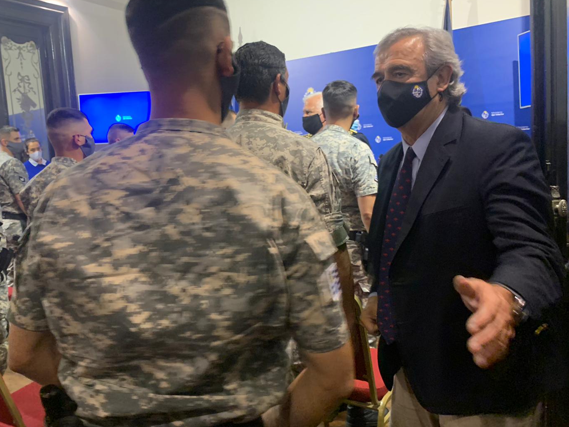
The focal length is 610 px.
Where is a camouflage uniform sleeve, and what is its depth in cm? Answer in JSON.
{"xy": [311, 280], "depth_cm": 98.1}
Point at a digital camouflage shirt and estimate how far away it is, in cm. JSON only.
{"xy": [177, 278], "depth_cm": 96.6}
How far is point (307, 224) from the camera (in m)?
0.984
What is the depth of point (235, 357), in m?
0.997
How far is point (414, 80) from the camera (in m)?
1.512
